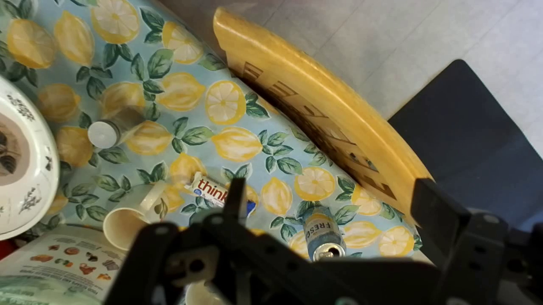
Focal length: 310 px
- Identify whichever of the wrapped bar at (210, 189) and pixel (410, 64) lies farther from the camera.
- Probably pixel (410, 64).
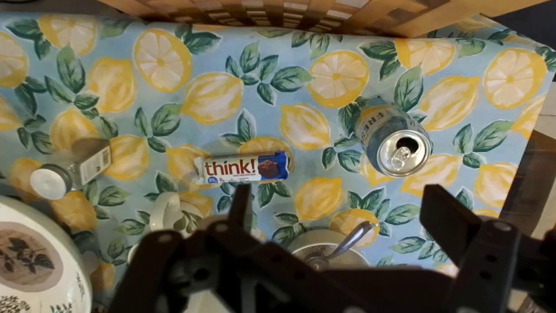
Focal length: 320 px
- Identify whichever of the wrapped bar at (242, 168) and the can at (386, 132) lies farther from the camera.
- Probably the wrapped bar.
